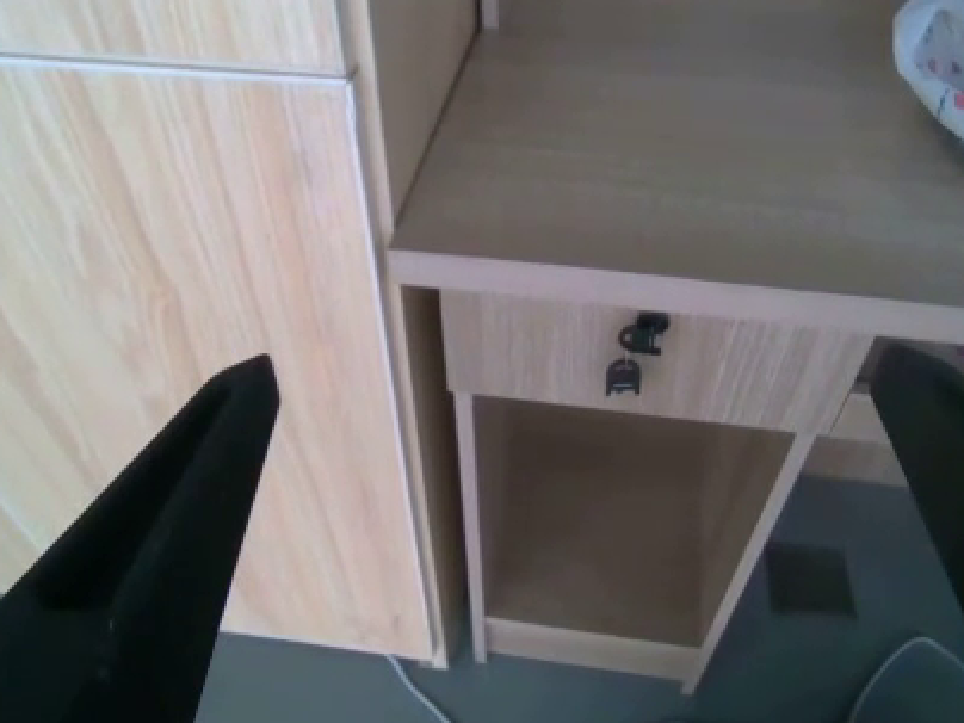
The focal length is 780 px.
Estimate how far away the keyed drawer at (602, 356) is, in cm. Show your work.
Actual span ≈ 28.9 cm
Edge pixels: (444, 339), (850, 384)
Span in the image = √((850 - 444)² + (384 - 339)²) = 408 px
Distance from the camera = focal length · actual span / span in the image = 780 · 28.9 / 408 = 55.2 cm
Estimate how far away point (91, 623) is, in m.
0.080
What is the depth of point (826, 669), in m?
1.024
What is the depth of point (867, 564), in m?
1.107
